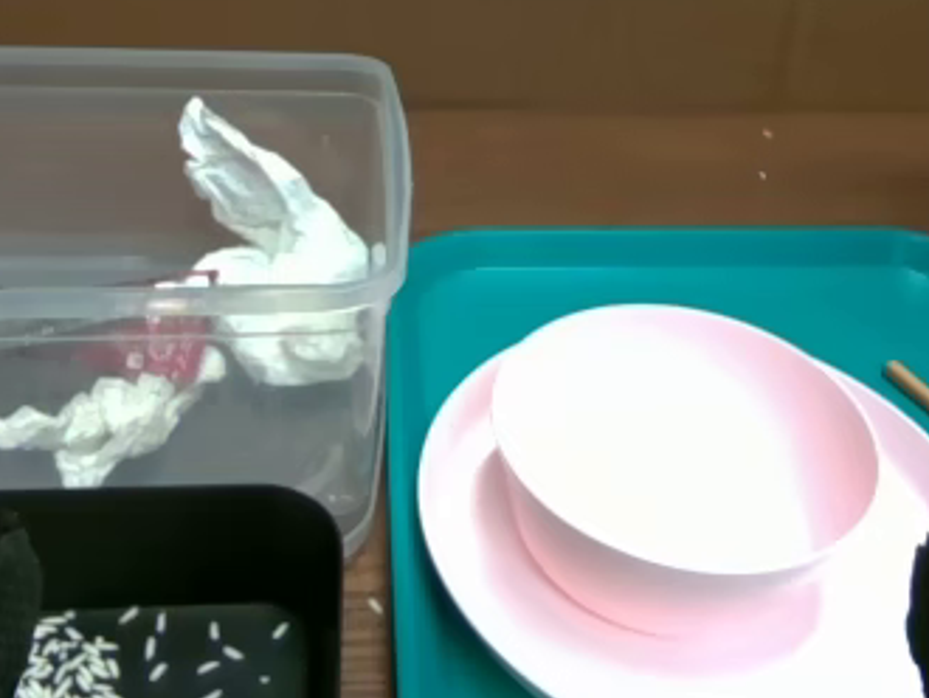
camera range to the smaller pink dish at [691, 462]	31.5 centimetres
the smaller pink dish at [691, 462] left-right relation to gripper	right
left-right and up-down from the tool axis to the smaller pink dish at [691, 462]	right: 7.3 centimetres, then down: 13.5 centimetres
